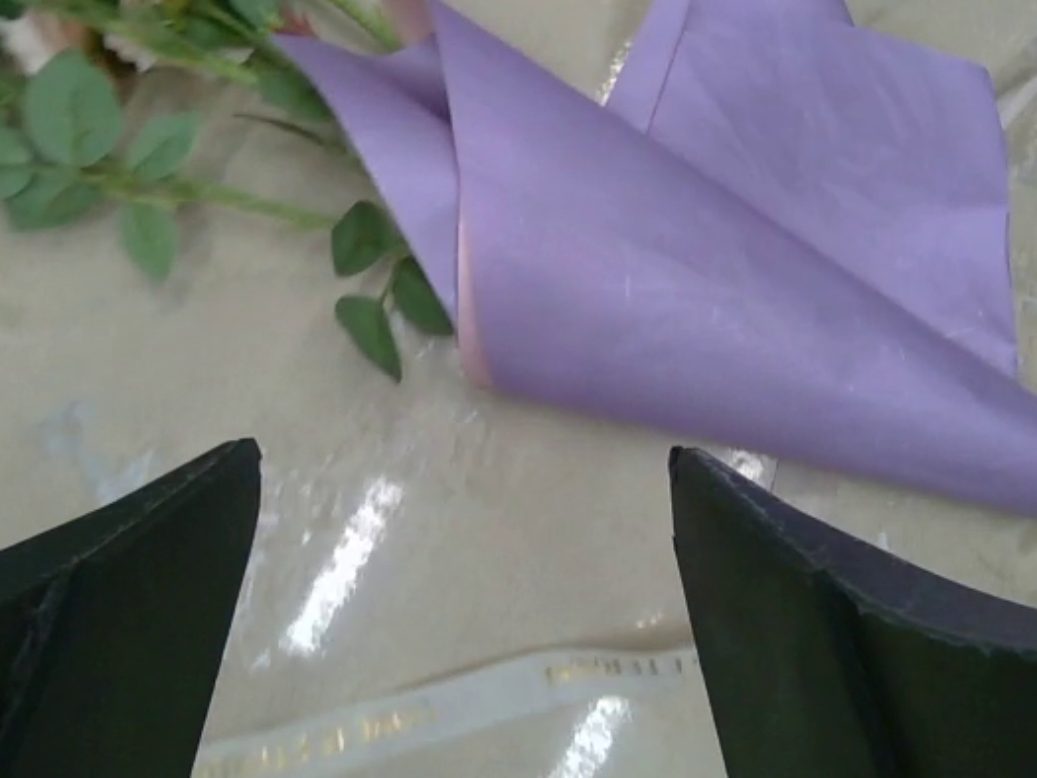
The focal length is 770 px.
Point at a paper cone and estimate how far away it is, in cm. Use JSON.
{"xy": [690, 289], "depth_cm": 26.2}
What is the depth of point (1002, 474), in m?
0.283
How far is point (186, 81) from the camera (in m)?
0.342
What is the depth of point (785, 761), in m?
0.090
